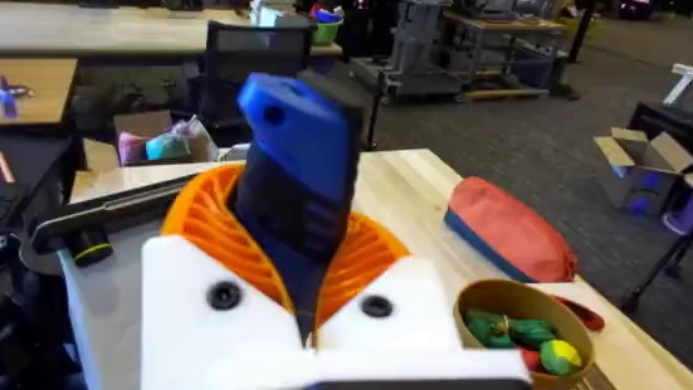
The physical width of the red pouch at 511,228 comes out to 10.4cm.
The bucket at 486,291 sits 54.8cm from the camera.
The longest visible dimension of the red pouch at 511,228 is 23.4cm.
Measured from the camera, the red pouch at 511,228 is 71.2cm away.
